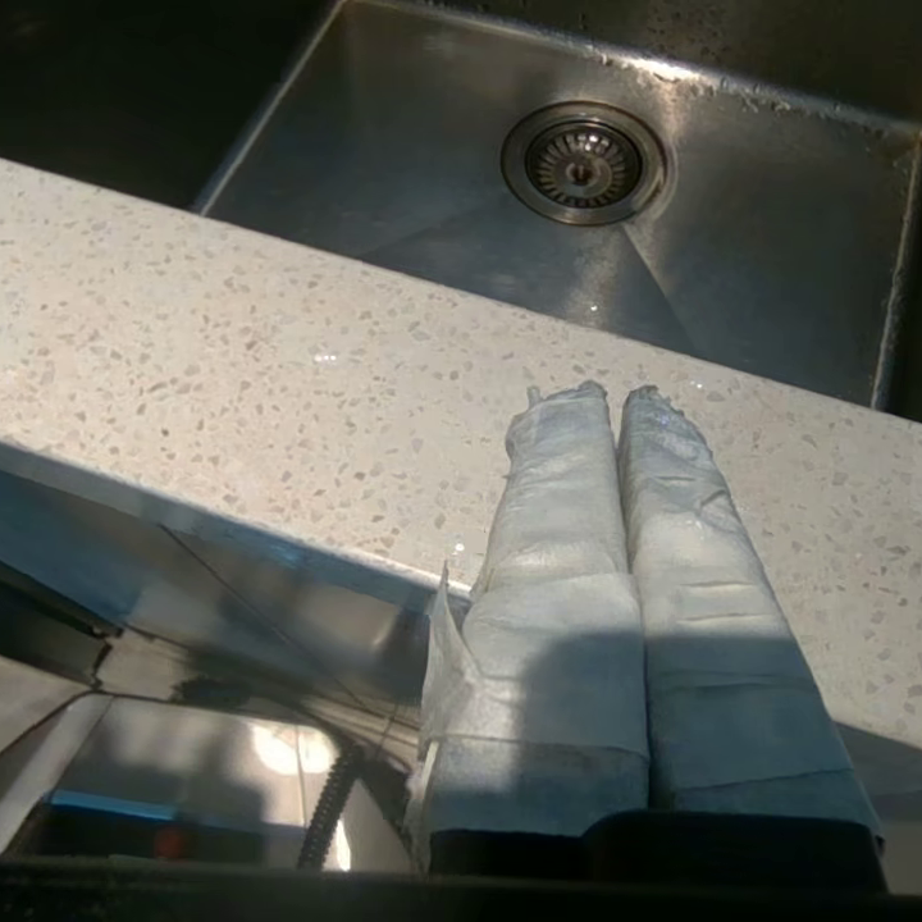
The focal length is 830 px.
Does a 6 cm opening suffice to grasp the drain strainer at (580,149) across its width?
No.
